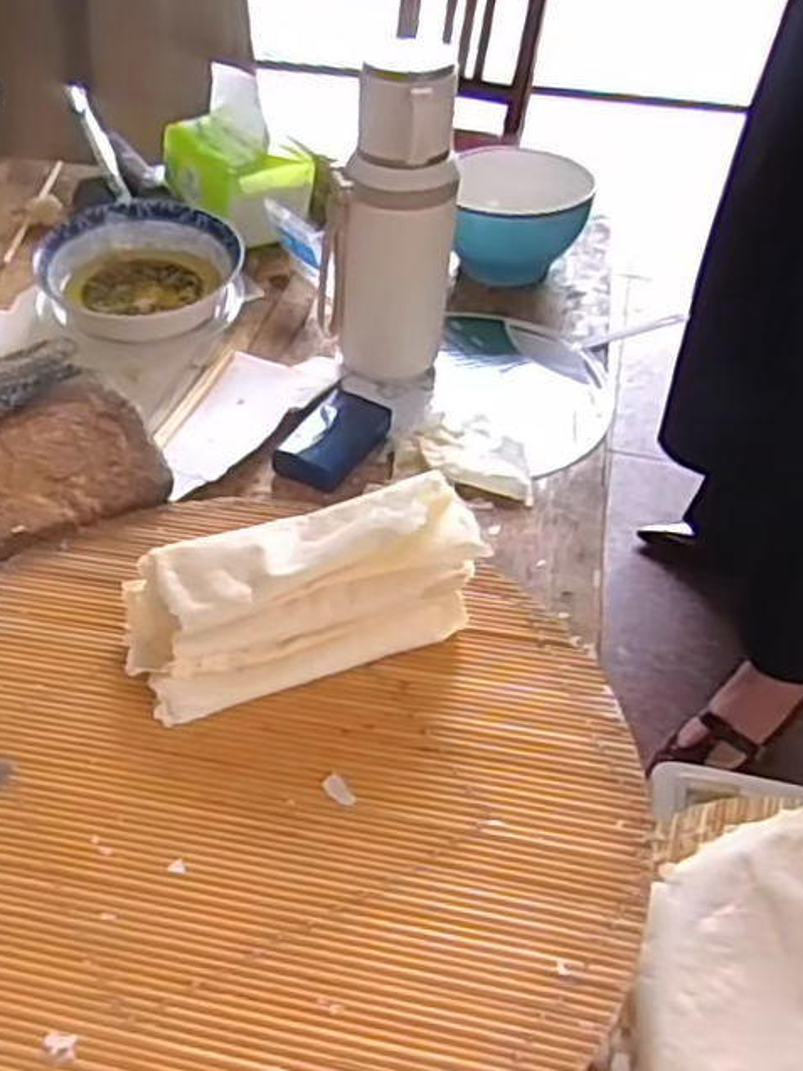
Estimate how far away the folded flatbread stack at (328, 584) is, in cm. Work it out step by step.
Opposite edges: (125, 658), (486, 542)
Actual span: about 21.3 cm
Span in pixels = sqrt((486 - 125)^2 + (658 - 542)^2) = 379 px
Focal length: about 970 px
Depth = focal length * actual span / span in pixels = 970 * 21.3 / 379 = 54.5 cm
